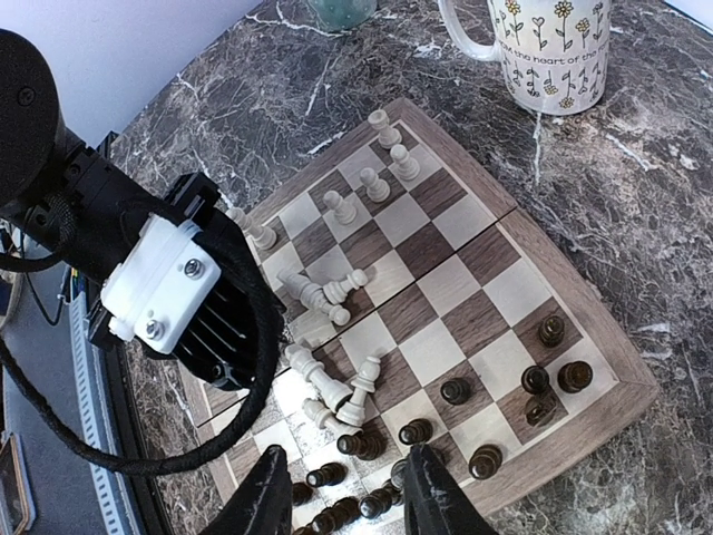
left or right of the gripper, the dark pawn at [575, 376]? right
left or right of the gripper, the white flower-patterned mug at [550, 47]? right
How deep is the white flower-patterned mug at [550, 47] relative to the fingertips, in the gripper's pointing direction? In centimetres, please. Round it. 17 cm
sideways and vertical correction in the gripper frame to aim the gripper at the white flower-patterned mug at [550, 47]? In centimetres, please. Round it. right 13 cm and up 13 cm
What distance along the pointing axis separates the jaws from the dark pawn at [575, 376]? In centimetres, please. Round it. 5 cm
